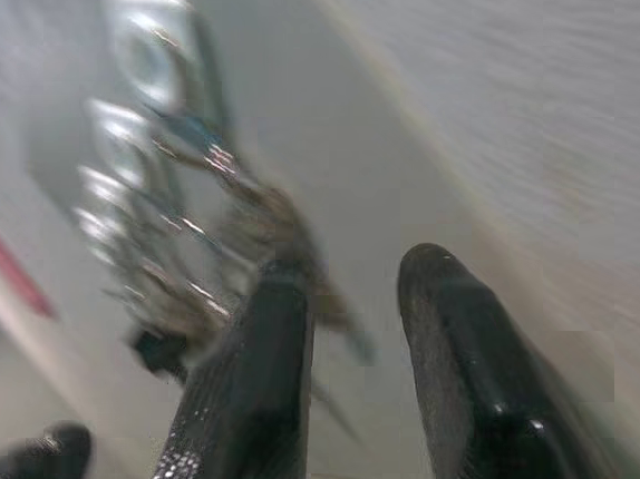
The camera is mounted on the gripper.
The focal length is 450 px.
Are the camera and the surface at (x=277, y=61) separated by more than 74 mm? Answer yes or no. Yes
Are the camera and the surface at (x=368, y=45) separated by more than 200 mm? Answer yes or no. No
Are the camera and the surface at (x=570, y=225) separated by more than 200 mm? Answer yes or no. No
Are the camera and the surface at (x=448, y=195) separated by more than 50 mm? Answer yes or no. Yes
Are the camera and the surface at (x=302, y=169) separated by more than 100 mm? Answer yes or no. Yes
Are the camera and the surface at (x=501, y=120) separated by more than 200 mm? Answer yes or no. No
